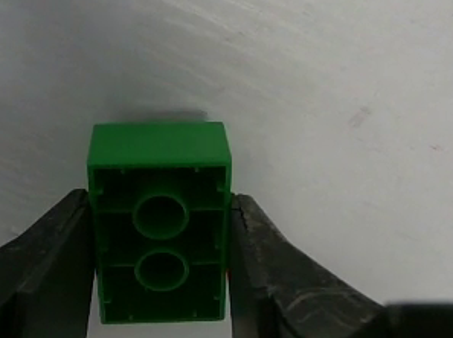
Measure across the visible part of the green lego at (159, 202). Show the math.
True span ≈ 5.0 cm
Edges: (159, 122), (159, 322)
Span in the image = 322 − 122 = 200 px
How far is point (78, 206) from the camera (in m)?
0.132
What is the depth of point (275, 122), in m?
0.156
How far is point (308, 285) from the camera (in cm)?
8.7
